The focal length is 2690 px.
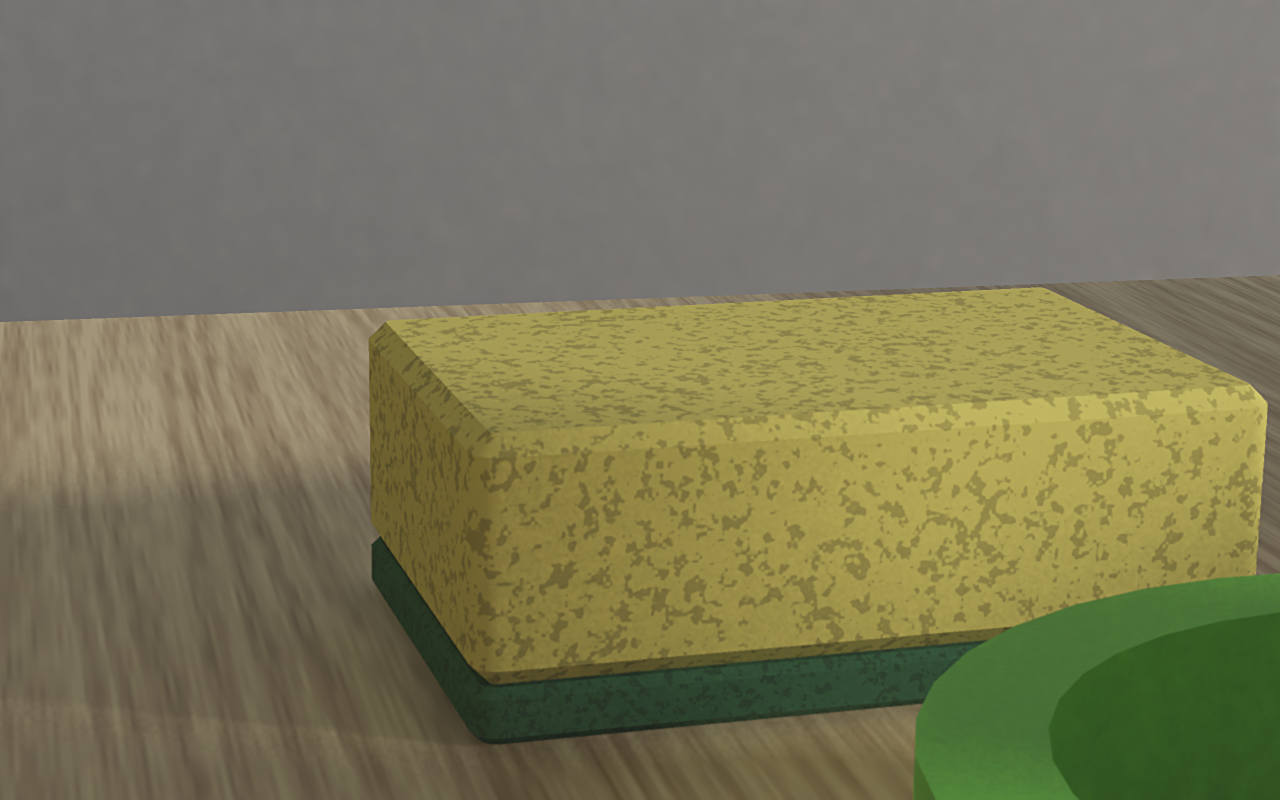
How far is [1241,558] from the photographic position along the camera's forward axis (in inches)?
11.26

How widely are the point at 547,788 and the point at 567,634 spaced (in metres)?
0.02

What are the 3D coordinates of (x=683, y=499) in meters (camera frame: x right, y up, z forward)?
(0.004, -0.010, 0.266)

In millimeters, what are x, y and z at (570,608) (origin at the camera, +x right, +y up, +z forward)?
(-7, -21, 265)

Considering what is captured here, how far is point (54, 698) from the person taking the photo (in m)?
0.28

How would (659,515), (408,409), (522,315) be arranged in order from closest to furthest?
(659,515) < (408,409) < (522,315)

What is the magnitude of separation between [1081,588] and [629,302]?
20.1 cm

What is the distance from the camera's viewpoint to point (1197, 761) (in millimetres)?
235

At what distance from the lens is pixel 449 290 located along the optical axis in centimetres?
326.5

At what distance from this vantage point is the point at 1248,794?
238 mm

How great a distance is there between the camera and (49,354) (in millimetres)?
429

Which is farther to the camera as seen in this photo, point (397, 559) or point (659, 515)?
point (397, 559)

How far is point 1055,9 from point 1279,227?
1.123ft

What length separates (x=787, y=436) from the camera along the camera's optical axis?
26.8cm

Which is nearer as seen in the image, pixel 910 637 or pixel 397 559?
pixel 910 637

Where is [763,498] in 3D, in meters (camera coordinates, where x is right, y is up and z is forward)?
(0.012, -0.010, 0.268)

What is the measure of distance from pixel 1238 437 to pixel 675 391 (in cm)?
5.9

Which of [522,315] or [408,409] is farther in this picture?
[522,315]

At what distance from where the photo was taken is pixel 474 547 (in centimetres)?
26.3

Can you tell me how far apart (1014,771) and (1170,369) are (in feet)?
0.33

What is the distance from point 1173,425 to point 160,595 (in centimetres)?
11.7

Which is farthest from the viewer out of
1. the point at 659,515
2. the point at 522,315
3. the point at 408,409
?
the point at 522,315

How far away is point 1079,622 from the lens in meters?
0.23
